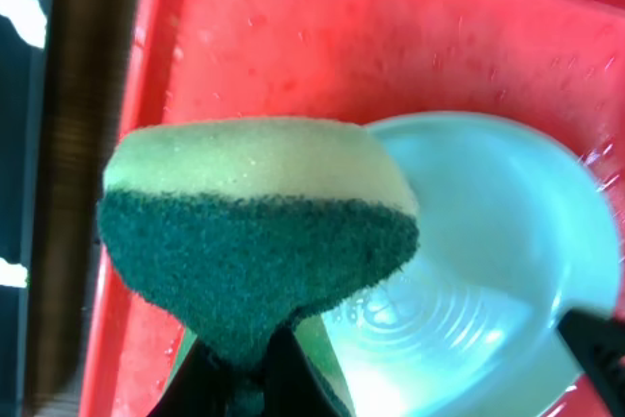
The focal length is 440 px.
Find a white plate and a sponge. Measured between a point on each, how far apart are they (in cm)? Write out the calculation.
White plate: at (454, 355), depth ≈ 21.4 cm
Sponge: at (258, 207), depth ≈ 6.8 cm
Offset in the image plane ≈ 12.8 cm
Depth offset = 21.4 - 6.8 = 14.6 cm
Total distance = √(offset in the image plane² + depth offset²) = √(12.8² + 14.6²) = 19.4 cm
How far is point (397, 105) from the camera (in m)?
0.176
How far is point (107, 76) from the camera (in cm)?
16.5
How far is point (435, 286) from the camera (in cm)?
20.0
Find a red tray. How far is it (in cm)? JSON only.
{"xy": [361, 31], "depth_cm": 16.6}
